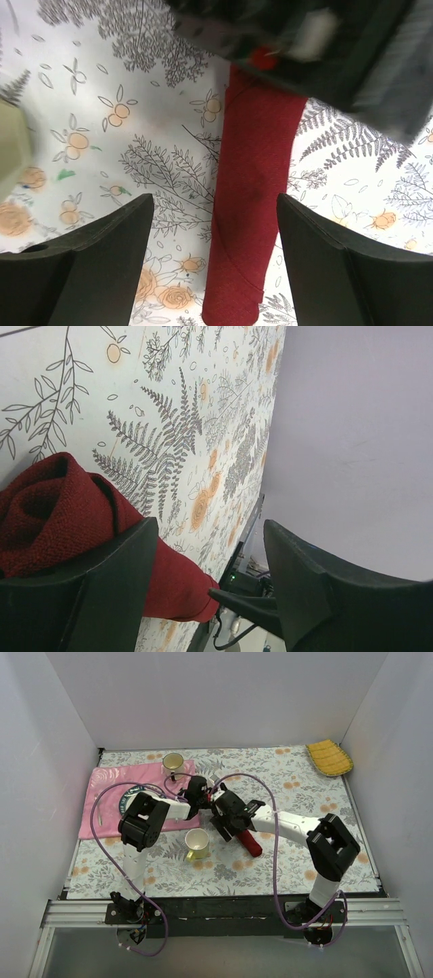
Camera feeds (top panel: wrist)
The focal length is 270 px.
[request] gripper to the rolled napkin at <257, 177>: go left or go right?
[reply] right
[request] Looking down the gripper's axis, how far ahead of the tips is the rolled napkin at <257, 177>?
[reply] Still 23 mm.
